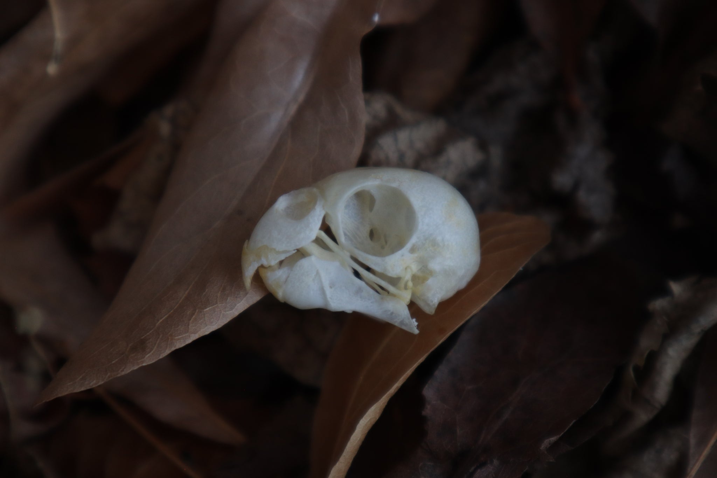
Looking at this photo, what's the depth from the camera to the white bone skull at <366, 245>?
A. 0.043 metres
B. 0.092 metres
B
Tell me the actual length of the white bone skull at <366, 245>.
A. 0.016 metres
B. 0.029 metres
B
